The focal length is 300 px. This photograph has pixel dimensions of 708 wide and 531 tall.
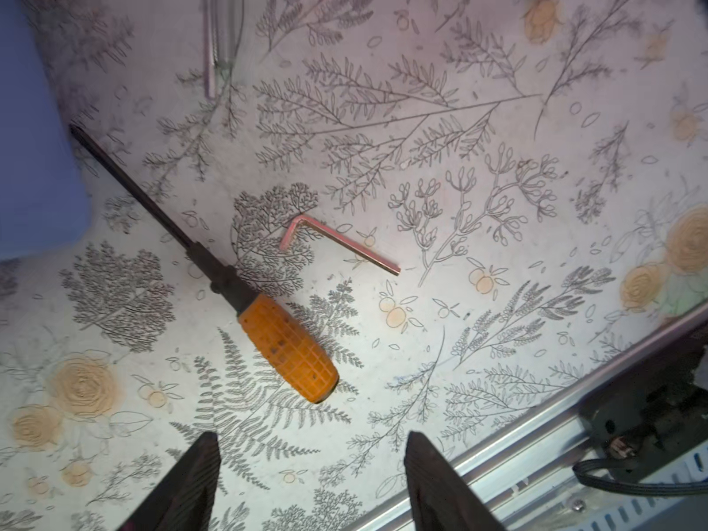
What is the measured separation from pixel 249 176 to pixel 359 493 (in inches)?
8.25

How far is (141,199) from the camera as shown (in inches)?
5.77

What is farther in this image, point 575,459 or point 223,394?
point 575,459

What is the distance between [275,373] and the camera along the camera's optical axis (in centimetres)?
17.8

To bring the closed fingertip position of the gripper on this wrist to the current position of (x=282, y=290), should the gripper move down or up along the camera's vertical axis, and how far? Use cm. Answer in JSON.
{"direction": "up", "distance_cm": 4.0}

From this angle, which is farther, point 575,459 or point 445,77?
point 575,459

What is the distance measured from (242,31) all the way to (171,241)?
10.8 centimetres

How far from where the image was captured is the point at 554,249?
0.201 metres

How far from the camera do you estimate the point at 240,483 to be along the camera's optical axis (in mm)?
185

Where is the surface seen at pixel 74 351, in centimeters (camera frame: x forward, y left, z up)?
(15.1, 16.5, -4.7)

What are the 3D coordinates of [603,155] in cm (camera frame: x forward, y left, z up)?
(19.7, -14.2, 5.9)

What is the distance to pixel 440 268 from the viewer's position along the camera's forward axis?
0.618 feet

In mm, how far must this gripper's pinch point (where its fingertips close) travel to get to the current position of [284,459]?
123

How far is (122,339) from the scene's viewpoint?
15.6cm

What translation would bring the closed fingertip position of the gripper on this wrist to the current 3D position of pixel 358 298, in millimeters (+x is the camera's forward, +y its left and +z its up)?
(90, -15, 35)

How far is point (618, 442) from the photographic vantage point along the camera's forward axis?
22.2cm

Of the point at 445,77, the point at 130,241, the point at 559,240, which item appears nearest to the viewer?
the point at 130,241

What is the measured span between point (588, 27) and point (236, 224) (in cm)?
21.4

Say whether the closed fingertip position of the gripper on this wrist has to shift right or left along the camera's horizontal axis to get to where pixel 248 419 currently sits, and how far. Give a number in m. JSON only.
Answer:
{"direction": "left", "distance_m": 0.054}

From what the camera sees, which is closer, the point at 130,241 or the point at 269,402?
the point at 130,241

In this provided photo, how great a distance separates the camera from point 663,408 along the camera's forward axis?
0.221 m

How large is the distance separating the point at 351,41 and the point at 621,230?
0.193 m

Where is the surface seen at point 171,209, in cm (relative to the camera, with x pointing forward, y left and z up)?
(15.2, 10.1, 2.8)

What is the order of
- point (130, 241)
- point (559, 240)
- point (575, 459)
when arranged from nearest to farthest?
1. point (130, 241)
2. point (559, 240)
3. point (575, 459)

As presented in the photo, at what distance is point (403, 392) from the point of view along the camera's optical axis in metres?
0.197

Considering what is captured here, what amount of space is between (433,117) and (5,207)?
19.4cm

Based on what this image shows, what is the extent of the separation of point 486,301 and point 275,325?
13.2 centimetres
